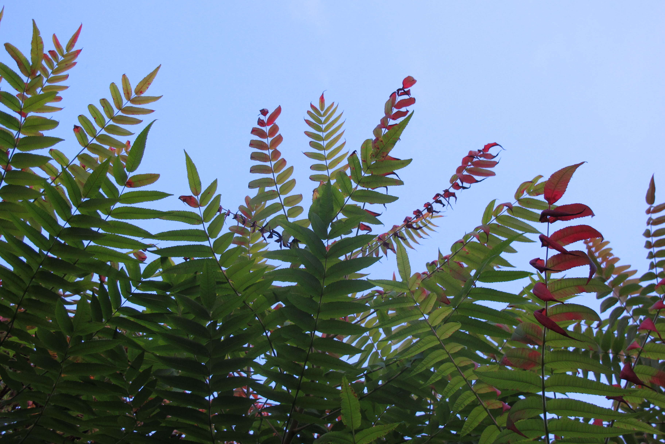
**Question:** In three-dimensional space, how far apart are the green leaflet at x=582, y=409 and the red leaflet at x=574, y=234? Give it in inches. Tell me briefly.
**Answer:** It's about 7.5 inches.

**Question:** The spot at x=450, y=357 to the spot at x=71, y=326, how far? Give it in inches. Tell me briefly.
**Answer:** Roughly 18.9 inches.

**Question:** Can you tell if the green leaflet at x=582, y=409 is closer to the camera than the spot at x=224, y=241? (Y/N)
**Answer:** Y

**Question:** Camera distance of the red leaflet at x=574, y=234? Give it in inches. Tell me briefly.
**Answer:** Close to 20.9 inches.

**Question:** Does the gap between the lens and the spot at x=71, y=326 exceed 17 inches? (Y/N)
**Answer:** Y

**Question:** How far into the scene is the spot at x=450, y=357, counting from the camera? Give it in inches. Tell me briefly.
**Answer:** Approximately 24.3 inches.

